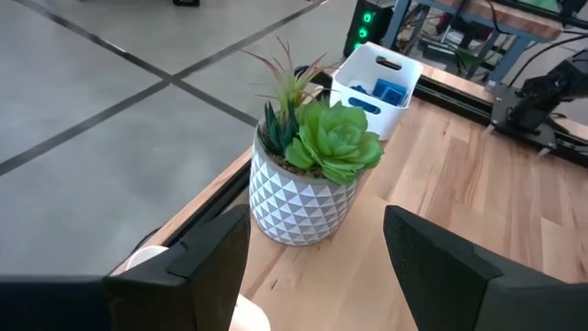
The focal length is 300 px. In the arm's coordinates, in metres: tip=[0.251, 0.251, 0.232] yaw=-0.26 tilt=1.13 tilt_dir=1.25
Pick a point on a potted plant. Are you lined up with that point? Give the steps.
Potted plant: pixel (308, 175)
Spot straight below the gripper: below the picture
Offset right in the picture ≈ 0.018 m
Offset up in the picture ≈ 0.147 m
Picture right, in the arm's axes = (cos(yaw), sin(yaw)) = (cos(-0.26), sin(-0.26)) = (0.966, -0.257)
Picture up, in the arm's axes = (-sin(yaw), cos(yaw)) = (0.257, 0.966)
Move = offset right * picture right + offset up * picture up = 0.018 * (0.966, -0.257) + 0.147 * (0.257, 0.966) = (0.055, 0.137) m
Target = tip + move = (0.251, 0.251) + (0.055, 0.137) = (0.306, 0.388) m
Distance to move = sqrt(0.055^2 + 0.137^2) = 0.148 m
Lined up (within 0.02 m)? 0.148 >= 0.02, so no
